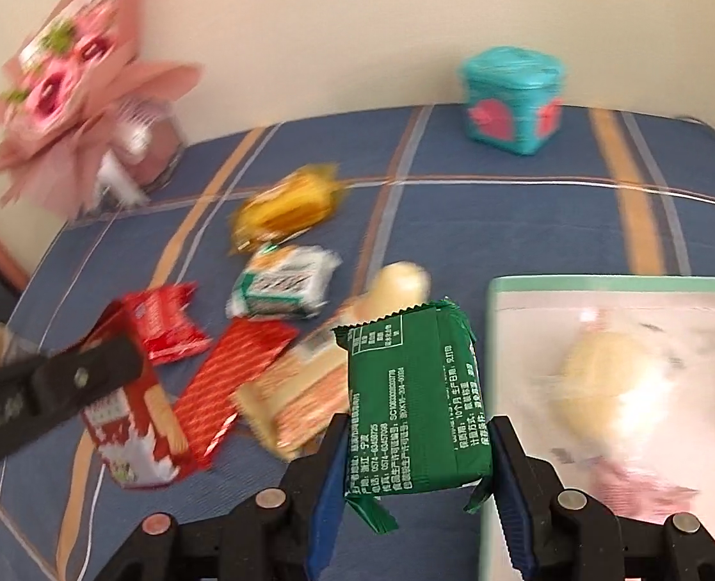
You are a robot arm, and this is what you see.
Between the pale round bun near 613,389 and the small red packet near 165,321, how far is it, in centimeters? Digits only.
30.3
Between the blue plaid tablecloth near 538,229 and the long red wrapper near 230,380, how far is it, in centimeters? Digits only.
25.0
Between the yellow-wrapped cake near 288,207 and the teal box near 512,100, how far is it, in centimeters? Digits only.
21.0
Between the orange-striped pack near 308,403 and the green packet near 414,409, how far is it, in centimeters? Digits only.
11.8
Between pixel 416,553 and pixel 534,526, how far is it, in centimeters? Digits only.
14.4
Between pixel 152,371 and pixel 305,5, how far is it, in centimeters? Digits only.
42.0
How far from the camera would you say the blue plaid tablecloth near 538,229 is, in centimeters? Digits only.
27.2
